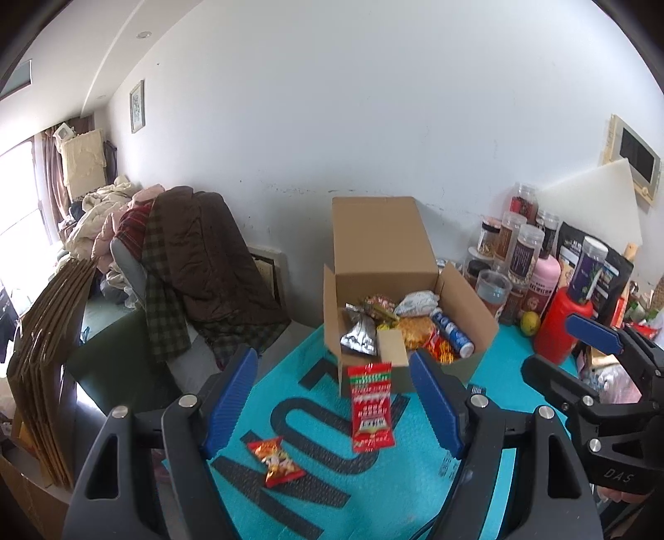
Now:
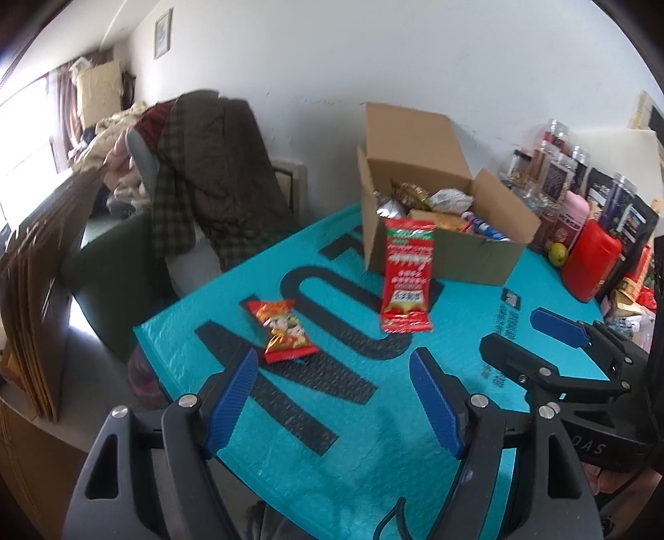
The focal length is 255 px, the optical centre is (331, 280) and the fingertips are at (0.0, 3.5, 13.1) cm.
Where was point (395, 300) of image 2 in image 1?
[362, 428]
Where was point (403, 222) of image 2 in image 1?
[363, 369]
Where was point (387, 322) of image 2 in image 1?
[357, 445]
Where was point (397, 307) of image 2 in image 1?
[365, 432]
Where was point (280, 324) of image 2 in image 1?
[274, 461]
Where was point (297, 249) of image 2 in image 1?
[281, 381]
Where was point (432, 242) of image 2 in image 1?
[389, 381]
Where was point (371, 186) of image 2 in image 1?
[336, 312]
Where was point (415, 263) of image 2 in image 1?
[376, 399]
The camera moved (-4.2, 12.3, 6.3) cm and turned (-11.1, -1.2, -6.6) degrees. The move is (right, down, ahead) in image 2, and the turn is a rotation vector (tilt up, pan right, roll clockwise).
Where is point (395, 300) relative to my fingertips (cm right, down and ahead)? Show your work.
Same point in image 1: (362, 428)
Lens distortion: too large to triangulate
Depth ≈ 28.1 cm
Right of the camera ≈ 7.2 cm
Down from the camera ≈ 2.3 cm
Offset = (right, down, depth) − fingertips = (7.2, 2.3, 28.1) − (0.0, 3.5, 13.1) = (7.2, -1.2, 15.0) cm
Between the fingers? no
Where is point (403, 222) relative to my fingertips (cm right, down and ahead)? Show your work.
Same point in image 1: (363, 369)
Lens distortion: too large to triangulate
Depth ≈ 27.2 cm
Right of the camera ≈ 8.1 cm
Down from the camera ≈ -6.4 cm
Offset = (right, down, depth) − fingertips = (8.1, -6.4, 27.2) − (0.0, 3.5, 13.1) = (8.1, -9.9, 14.1) cm
Between the fingers? no
